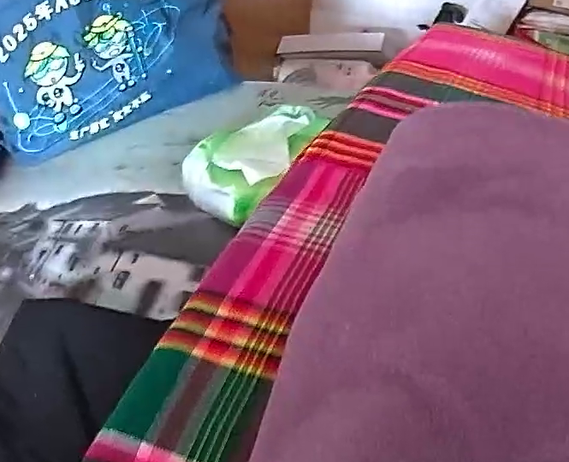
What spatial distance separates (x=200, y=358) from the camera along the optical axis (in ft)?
0.607

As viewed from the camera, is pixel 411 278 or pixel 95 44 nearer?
pixel 411 278

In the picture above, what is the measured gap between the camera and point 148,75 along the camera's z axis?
1.829 feet

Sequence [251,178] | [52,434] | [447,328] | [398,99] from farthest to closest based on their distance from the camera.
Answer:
[251,178] → [398,99] → [52,434] → [447,328]

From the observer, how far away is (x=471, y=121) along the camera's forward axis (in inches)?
7.76

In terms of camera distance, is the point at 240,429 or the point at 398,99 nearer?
the point at 240,429

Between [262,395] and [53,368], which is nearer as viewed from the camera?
[262,395]

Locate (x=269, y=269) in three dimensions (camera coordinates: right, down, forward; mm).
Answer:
(-6, 16, 218)

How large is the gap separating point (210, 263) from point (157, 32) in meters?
0.294

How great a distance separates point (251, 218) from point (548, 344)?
0.500ft

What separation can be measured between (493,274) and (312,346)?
5.5 centimetres

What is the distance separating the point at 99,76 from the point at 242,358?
0.447m

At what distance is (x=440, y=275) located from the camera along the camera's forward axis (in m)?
0.144

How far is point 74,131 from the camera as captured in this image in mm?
548

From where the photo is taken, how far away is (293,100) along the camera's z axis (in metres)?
0.618

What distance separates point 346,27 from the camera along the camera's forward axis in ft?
4.549

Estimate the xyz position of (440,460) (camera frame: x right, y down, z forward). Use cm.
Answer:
(3.5, 5.1, 10.7)

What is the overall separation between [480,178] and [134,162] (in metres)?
0.421

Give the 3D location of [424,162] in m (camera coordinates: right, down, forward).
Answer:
(0.048, -0.026, 0.182)

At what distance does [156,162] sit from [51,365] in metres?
0.276

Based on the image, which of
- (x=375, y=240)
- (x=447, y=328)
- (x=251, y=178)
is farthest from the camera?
(x=251, y=178)

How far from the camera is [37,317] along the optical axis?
30.9 cm

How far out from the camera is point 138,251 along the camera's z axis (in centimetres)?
41.8
